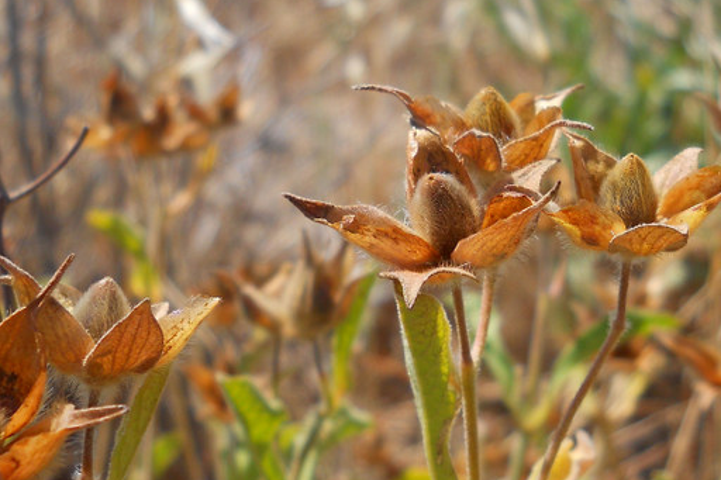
The depth at the hairy green stem at pixel <469, 413> is 14.7 cm.
Relative to the camera, the green leaf at pixel <438, 413> sits at a depth of 14.7 cm.
